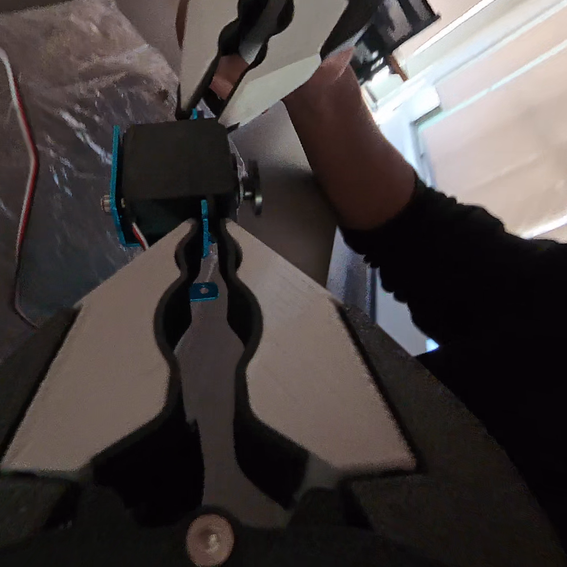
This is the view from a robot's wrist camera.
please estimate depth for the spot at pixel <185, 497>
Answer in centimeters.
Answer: 18 centimeters
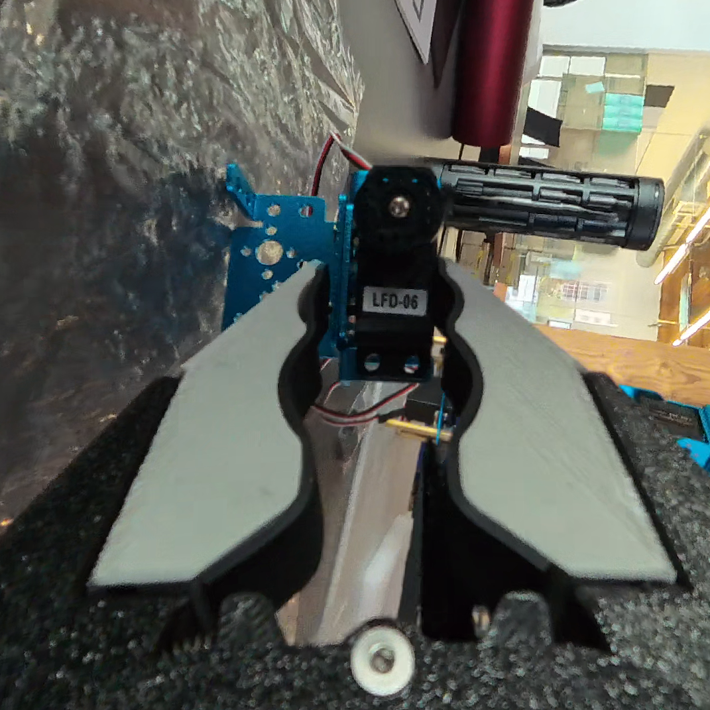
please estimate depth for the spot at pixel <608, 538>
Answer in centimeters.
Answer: 7 centimeters
